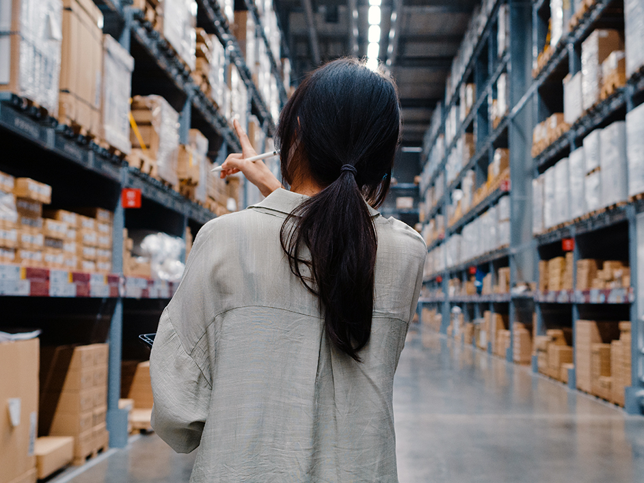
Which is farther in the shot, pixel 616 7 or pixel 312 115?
pixel 616 7

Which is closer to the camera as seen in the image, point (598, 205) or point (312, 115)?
point (312, 115)

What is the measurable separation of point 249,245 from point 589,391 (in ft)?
19.6

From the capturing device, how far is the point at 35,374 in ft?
9.44

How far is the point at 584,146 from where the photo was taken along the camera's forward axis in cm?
610

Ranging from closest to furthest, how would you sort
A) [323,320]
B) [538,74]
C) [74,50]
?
[323,320]
[74,50]
[538,74]

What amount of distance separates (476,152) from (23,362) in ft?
35.2

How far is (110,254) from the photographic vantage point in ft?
12.7

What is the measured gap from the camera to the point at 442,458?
3615mm

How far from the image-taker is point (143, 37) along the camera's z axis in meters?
4.20

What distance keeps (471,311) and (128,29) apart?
12512mm

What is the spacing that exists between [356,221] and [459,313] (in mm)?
14800

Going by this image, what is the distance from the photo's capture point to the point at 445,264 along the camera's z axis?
56.9 feet

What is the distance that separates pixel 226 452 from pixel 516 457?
3204 millimetres

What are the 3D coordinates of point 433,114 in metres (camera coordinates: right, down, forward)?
(3.89, -4.45, 21.31)

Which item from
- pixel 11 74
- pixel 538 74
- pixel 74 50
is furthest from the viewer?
pixel 538 74

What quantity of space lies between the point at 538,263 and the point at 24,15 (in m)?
7.09

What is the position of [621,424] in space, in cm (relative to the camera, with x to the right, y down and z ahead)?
(226, 139, 460)

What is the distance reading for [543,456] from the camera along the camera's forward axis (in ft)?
12.0

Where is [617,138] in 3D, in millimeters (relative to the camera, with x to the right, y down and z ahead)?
(2606, -910, 5354)

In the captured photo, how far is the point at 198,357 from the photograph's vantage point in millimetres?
937

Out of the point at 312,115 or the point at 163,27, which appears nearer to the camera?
the point at 312,115

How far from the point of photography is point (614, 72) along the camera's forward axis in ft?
18.0
